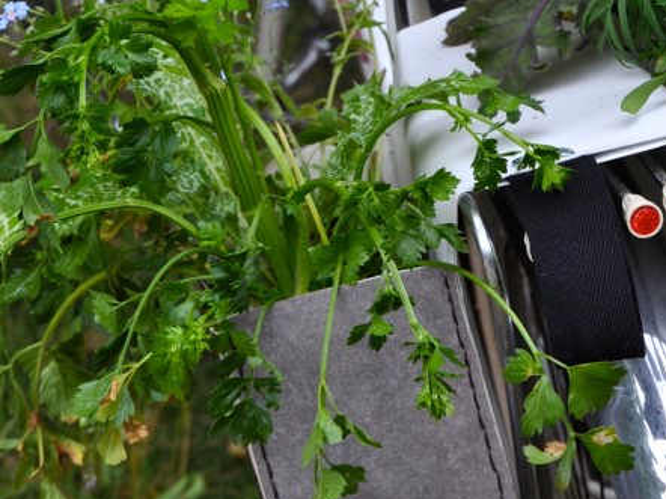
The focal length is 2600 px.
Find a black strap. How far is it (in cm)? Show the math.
Pixel: (579, 267)
Edge pixels: (573, 160), (604, 361)
Apparent size = √((604 - 573)² + (361 - 160)²) = 203 px
True size ≈ 10.4 cm
Distance = focal length × true size / apparent size = 2600 × 10.4 / 203 = 133.2 cm
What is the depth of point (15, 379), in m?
1.452
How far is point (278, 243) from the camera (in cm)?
137.2
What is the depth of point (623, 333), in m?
1.336
